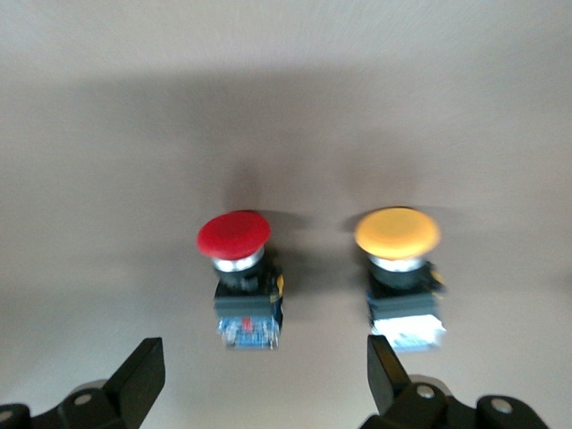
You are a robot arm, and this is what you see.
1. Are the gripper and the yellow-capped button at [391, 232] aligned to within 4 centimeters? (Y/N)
N
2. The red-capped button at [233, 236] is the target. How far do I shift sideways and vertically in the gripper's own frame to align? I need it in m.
Move the gripper 0.015 meters to the left and 0.049 meters up.
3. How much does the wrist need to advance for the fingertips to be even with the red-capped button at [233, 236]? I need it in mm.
The red-capped button at [233, 236] is 11 millimeters ahead.
